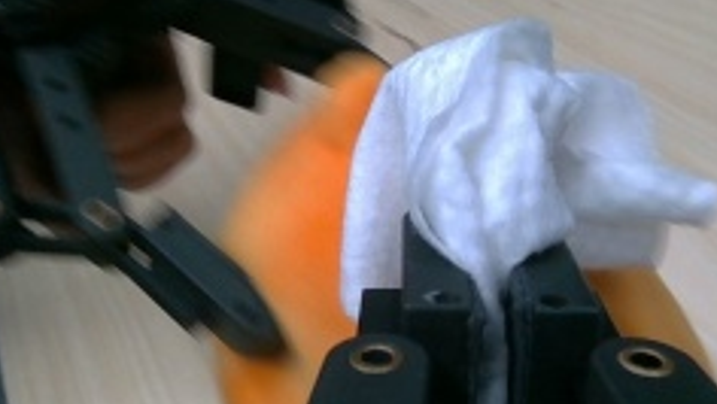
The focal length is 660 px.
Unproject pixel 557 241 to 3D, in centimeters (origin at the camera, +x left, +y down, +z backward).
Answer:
(-2.7, 0.5, -8.8)

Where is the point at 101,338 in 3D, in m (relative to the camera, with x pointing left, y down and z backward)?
(0.112, 0.060, -0.297)

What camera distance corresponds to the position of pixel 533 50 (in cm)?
10.1

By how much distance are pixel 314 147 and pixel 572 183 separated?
0.051m

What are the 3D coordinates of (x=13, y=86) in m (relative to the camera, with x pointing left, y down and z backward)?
(0.084, -0.028, -0.168)

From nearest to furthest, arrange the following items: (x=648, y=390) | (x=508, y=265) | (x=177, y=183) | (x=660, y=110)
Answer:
(x=648, y=390) < (x=508, y=265) < (x=660, y=110) < (x=177, y=183)

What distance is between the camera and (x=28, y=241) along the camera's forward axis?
0.144 m

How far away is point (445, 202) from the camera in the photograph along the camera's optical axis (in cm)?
8.7

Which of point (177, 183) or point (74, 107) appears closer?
point (74, 107)

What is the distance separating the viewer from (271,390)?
11.8 centimetres

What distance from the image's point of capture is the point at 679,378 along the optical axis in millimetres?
62

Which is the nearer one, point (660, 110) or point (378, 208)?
point (378, 208)

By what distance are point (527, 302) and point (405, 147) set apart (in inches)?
1.36

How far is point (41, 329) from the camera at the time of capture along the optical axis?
311 millimetres

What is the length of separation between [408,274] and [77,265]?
291mm

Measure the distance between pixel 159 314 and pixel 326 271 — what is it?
20.5cm

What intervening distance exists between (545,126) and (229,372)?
0.075 meters

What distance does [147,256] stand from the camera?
142 millimetres

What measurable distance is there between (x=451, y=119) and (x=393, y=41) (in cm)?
32.2

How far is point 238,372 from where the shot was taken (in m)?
0.124

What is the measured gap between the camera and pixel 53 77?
152 millimetres

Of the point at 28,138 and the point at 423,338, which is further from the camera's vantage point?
the point at 28,138

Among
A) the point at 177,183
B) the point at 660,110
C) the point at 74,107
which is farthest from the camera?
the point at 177,183
